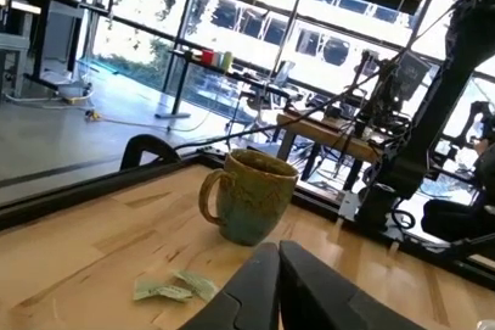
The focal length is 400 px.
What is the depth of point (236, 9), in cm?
430.5
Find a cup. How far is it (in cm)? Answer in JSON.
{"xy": [258, 178], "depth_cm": 49.4}
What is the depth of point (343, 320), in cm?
6.3
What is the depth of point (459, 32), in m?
0.592
